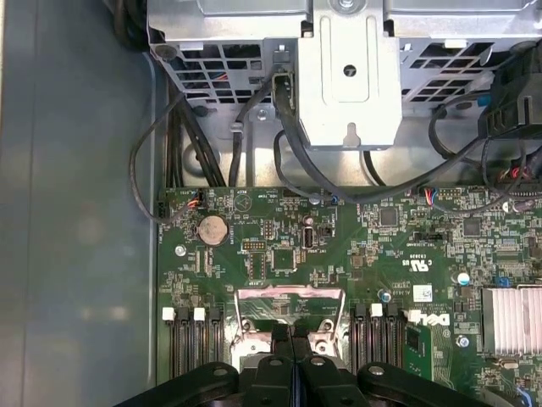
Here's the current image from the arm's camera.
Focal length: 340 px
From the surface at (x=157, y=90), how far is the cpu cover near (x=288, y=298)? Tell me briefly.
=> About 17.2 cm apart.
Say the depth of the surface at (x=467, y=164). Tell me briefly.
=> 24.8 cm.
Guess how far the surface at (x=290, y=201) is from the lens. Tell me briefly.
=> Roughly 23.7 cm from the viewpoint.
depth of the cpu cover near (x=288, y=298)
Tell me briefly.
=> Roughly 22.8 cm.
Based on this photo, what's the distance between the surface at (x=467, y=164) and the surface at (x=290, y=201)? Tell me briefly.
=> Close to 13.6 cm.
What's the length of the vector from the surface at (x=130, y=338) to the surface at (x=46, y=36)? Tell me briefly.
=> Looks like 15.9 cm.
Measure the surface at (x=437, y=279) to the surface at (x=163, y=248), straight line. Tell me briefly.
=> ~19.3 cm
What's the z-distance of the surface at (x=437, y=279) from the camera? Tell me briefly.
=> Approximately 23.2 cm.
